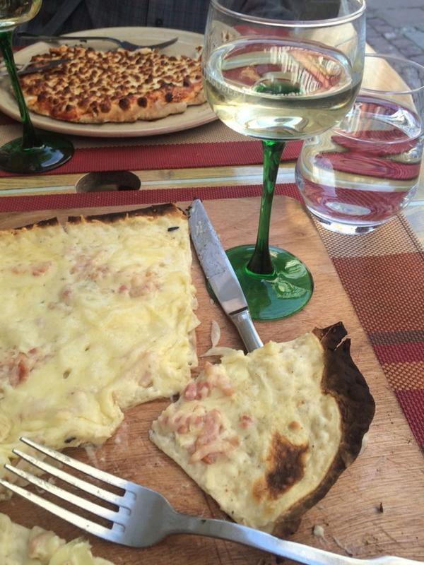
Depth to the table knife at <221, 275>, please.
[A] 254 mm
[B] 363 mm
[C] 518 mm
C

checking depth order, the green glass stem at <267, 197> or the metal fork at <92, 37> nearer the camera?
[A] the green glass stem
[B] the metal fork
A

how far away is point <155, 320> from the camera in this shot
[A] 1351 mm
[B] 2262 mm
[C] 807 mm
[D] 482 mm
D

